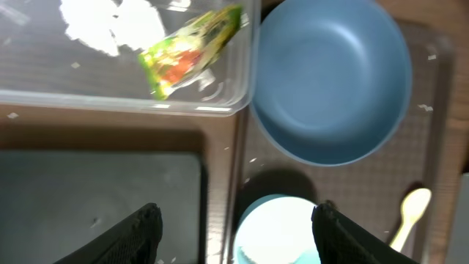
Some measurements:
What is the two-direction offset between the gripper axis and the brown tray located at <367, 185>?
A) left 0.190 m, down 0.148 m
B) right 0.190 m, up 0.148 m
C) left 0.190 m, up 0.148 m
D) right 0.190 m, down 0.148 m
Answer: D
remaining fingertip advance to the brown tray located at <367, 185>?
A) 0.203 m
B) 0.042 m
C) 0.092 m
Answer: A
